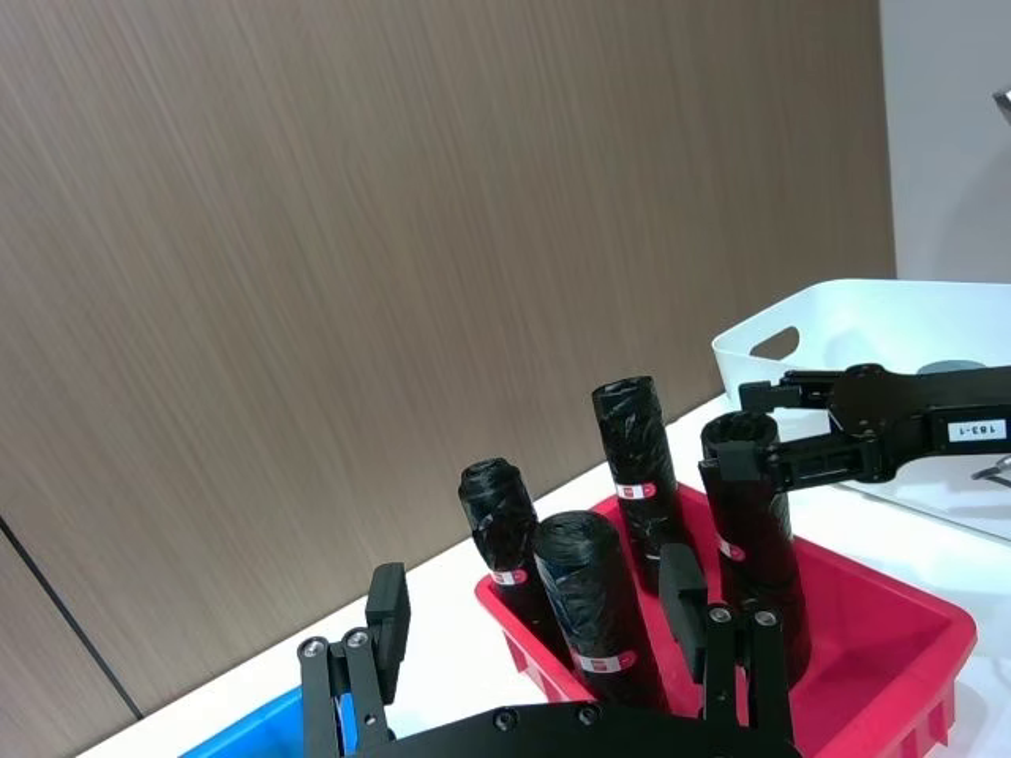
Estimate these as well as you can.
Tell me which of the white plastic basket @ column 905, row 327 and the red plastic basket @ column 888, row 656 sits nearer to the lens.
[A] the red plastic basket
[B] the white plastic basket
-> A
